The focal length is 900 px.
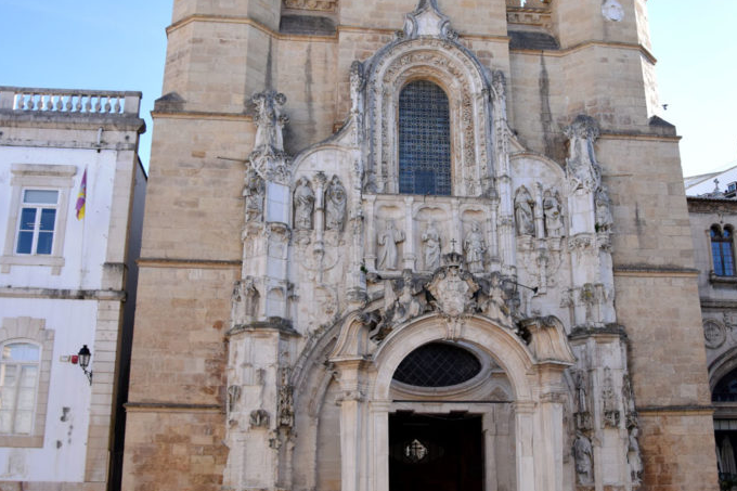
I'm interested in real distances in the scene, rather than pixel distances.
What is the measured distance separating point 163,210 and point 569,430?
1066 cm

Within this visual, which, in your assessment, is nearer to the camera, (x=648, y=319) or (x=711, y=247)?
(x=648, y=319)

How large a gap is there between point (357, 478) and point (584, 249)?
8.09 meters

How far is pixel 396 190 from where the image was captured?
22.3 meters

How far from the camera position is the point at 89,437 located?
20463 millimetres

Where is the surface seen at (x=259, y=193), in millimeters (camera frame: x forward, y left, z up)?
(20929, 2501, 1202)

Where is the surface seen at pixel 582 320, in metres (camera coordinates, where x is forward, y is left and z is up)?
(20.96, -5.05, -1.76)

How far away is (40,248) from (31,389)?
3.37 meters

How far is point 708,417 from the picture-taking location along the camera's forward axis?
825 inches

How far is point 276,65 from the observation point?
23.5 metres

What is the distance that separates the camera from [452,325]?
18.6 metres

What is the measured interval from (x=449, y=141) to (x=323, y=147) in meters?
3.46

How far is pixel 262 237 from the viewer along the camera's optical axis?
67.4ft

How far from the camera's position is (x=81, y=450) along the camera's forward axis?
66.9ft

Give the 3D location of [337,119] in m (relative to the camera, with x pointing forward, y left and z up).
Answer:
(22.89, 0.77, 3.19)

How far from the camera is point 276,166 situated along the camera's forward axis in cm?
2128

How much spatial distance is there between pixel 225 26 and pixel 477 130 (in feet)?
22.7

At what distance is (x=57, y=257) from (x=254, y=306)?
5235 millimetres

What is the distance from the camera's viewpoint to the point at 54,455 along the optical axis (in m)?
20.3
